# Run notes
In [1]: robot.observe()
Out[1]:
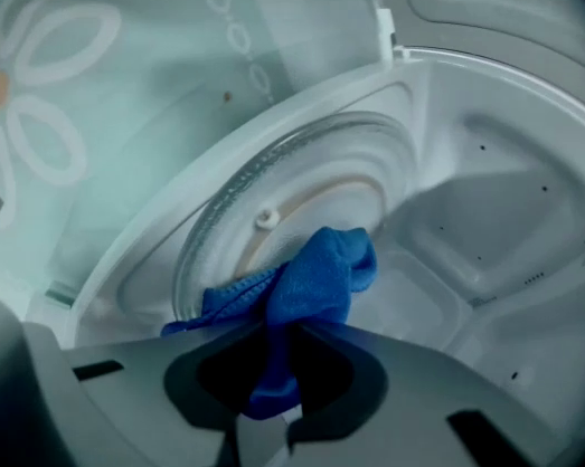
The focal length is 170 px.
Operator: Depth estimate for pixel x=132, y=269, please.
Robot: 5.7 centimeters, roughly.
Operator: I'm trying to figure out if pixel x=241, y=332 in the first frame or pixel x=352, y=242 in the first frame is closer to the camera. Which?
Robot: Pixel x=241, y=332 in the first frame sits closer.
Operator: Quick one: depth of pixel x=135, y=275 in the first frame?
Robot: It's 5.9 centimeters away.
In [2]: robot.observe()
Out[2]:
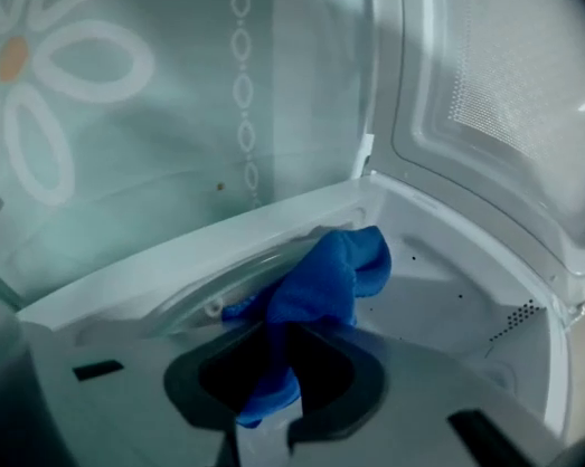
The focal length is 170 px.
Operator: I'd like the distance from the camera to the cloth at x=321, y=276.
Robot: The depth is 9.9 centimeters.
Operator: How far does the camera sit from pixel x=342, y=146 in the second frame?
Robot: Looks like 14.7 centimeters.
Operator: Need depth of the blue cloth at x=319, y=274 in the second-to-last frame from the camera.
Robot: Somewhere near 9.7 centimeters.
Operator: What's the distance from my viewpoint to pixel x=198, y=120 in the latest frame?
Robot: The camera is 7.1 centimeters from pixel x=198, y=120 in the latest frame.
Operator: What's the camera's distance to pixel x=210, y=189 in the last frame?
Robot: It's roughly 9.7 centimeters from the lens.
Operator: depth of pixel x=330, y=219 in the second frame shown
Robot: The depth is 11.6 centimeters.
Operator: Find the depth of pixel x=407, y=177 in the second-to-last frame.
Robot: Estimated at 14.6 centimeters.
